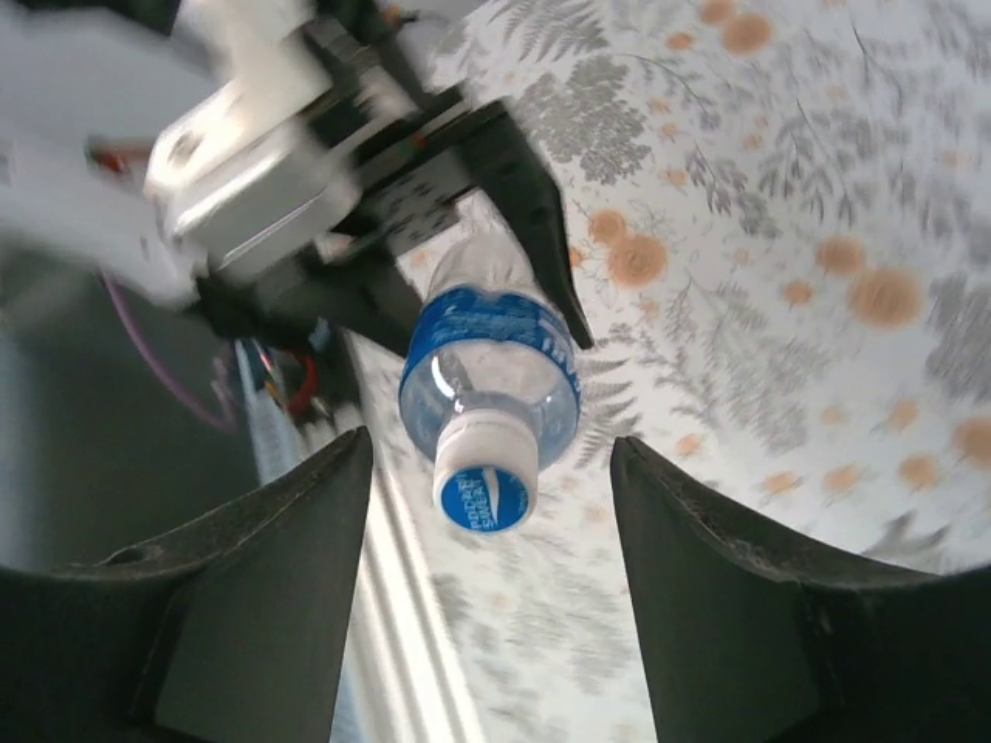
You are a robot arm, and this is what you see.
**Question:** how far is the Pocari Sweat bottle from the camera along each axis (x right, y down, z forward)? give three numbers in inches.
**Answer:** (-0.1, 0.3, 7.5)

